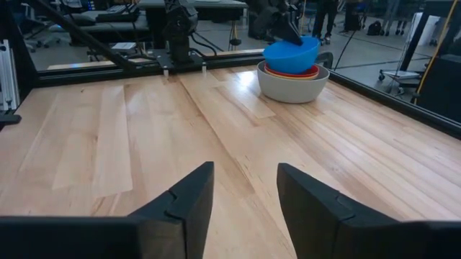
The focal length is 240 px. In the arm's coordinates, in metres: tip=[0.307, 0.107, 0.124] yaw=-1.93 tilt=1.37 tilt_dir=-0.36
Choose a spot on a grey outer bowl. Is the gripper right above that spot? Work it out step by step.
Grey outer bowl: at (289, 91)
Spot straight below the gripper: below the image
Error right in the image ≈ 0.117 m
Error up in the image ≈ 0.372 m
Image right, in the arm's axes = (cos(yaw), sin(yaw)) = (cos(-1.93), sin(-1.93)) = (-0.352, -0.936)
Image up, in the arm's axes = (-sin(yaw), cos(yaw)) = (0.936, -0.352)
Move = error right * image right + error up * image up = 0.117 * (-0.352, -0.936) + 0.372 * (0.936, -0.352) = (0.307, -0.240) m
Target = tip + move = (0.307, 0.107) + (0.307, -0.240) = (0.614, -0.133) m
Distance to move = sqrt(0.307^2 + (-0.240)^2) = 0.390 m
Lined up (within 0.02 m)? 0.390 >= 0.02, so no
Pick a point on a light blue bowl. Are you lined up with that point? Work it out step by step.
Light blue bowl: at (290, 57)
Spot straight below the gripper: below the image
Error right in the image ≈ 0.116 m
Error up in the image ≈ 0.392 m
Image right, in the arm's axes = (cos(yaw), sin(yaw)) = (cos(-1.93), sin(-1.93)) = (-0.352, -0.936)
Image up, in the arm's axes = (-sin(yaw), cos(yaw)) = (0.936, -0.352)
Move = error right * image right + error up * image up = 0.116 * (-0.352, -0.936) + 0.392 * (0.936, -0.352) = (0.326, -0.247) m
Target = tip + move = (0.307, 0.107) + (0.326, -0.247) = (0.633, -0.140) m
Distance to move = sqrt(0.326^2 + (-0.247)^2) = 0.409 m
Lined up (within 0.02 m)? 0.409 >= 0.02, so no
